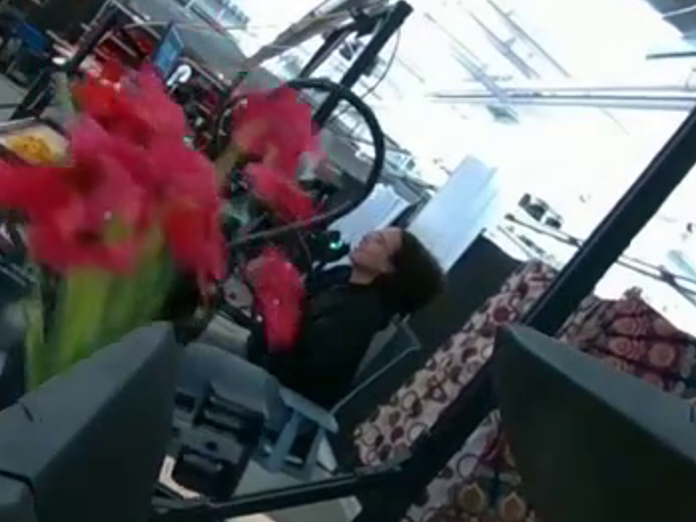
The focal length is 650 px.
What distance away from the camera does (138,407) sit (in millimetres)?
84

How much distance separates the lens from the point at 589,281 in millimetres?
814

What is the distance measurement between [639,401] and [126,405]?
0.06 m

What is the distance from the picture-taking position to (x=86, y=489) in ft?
0.23

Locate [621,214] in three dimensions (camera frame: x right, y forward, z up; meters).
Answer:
(0.324, 0.806, 0.057)

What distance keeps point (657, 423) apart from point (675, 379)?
115.42 inches

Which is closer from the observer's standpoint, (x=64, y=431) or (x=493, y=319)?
(x=64, y=431)

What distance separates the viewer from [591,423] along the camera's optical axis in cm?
8.1

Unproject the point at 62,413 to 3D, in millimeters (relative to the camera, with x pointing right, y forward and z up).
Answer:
(-32, 70, -17)

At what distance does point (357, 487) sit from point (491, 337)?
3028mm

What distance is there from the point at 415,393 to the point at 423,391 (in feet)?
0.18

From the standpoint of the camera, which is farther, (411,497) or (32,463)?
(411,497)

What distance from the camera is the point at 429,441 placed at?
0.84m

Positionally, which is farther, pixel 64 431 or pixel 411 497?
pixel 411 497

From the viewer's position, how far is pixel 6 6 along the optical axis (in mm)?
4772

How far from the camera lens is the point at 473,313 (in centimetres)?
399.4

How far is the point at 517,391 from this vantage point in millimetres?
99
